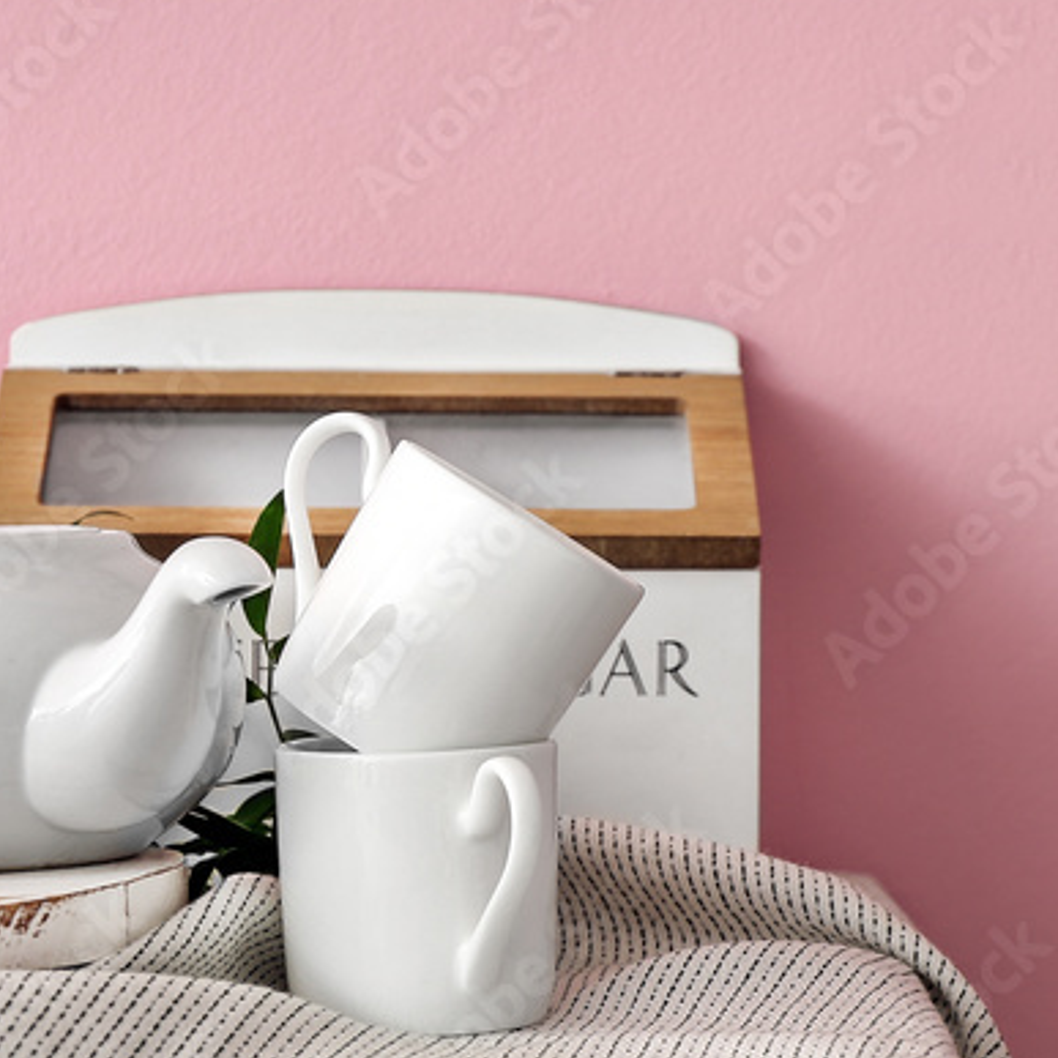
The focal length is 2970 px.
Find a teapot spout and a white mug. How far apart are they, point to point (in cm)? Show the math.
Teapot spout: at (146, 701), depth ≈ 84.9 cm
White mug: at (438, 608), depth ≈ 80.1 cm
Gap across the image ≈ 9.1 cm
Depth gap = 84.9 − 80.1 = 4.8 cm
Total distance = √(gap across the image² + depth gap²) = √(9.1² + 4.8²) = 10.3 cm
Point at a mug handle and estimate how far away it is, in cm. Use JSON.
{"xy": [518, 859], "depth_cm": 80.5}
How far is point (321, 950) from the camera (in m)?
0.827
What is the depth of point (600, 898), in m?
0.948
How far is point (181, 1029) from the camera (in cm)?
78.1
